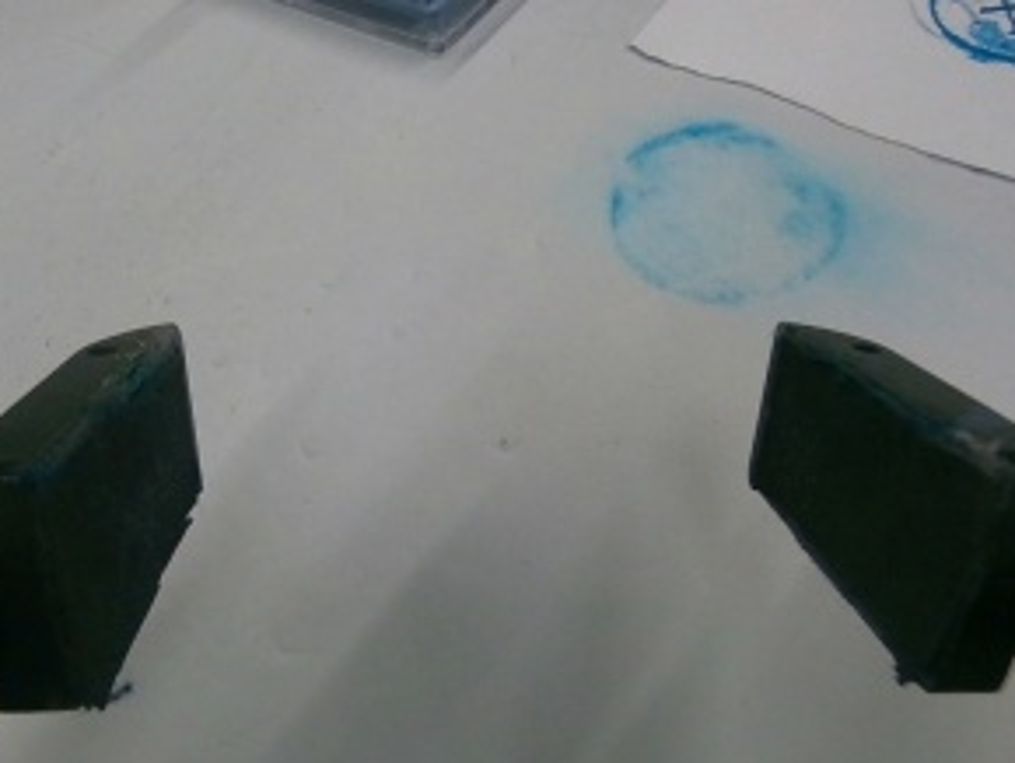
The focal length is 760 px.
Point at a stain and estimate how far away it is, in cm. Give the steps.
Location: (729, 218)
Edges: (616, 179), (839, 253)
Apparent size = √((839 − 616)² + (253 − 179)²) = 235 px
Physical size ≈ 4.7 cm
Distance = focal length × physical size / apparent size = 760 × 4.7 / 235 = 15.2 cm
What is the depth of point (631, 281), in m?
0.149
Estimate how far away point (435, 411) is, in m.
0.141
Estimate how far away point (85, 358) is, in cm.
9.0
